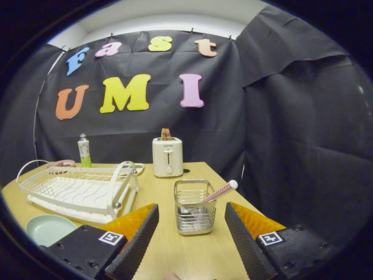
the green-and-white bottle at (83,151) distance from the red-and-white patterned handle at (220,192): 68.1cm
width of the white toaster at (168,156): 12.1cm
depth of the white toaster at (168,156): 52.4cm
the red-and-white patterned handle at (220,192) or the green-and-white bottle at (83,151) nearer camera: the red-and-white patterned handle
